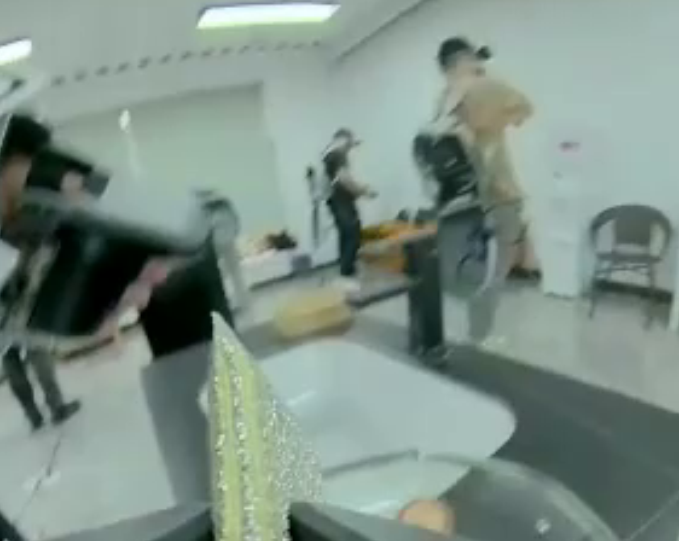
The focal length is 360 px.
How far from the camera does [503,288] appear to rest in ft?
10.22

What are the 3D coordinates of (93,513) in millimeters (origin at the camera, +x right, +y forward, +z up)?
(-1037, 1107, -1042)

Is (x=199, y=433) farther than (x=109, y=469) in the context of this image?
No

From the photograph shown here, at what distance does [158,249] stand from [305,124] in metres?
4.98

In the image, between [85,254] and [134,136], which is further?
[134,136]

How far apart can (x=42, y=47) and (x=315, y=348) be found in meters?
4.01

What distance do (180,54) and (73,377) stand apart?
149.42 inches

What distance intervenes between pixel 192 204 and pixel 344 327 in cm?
58.1

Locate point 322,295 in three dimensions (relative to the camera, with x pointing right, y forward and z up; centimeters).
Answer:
(-3.9, 86.5, -6.0)

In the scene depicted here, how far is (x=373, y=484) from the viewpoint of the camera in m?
0.31

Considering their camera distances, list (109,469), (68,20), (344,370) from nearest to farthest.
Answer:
(344,370), (109,469), (68,20)

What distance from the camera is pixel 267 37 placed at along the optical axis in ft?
13.41

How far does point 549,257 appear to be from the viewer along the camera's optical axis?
277.7cm

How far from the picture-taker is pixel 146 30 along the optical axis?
3056mm

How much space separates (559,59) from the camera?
8.606 feet

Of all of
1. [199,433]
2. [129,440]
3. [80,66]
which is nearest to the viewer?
[199,433]

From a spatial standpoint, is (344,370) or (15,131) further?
(344,370)

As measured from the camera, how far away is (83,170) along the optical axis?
0.16 m

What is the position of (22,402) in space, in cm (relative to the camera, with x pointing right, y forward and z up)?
(-204.8, 169.3, -81.7)

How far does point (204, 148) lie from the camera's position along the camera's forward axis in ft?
14.14

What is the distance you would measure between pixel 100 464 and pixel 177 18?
3.94 meters

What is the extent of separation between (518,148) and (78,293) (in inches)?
143.11

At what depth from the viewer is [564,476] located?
0.29m
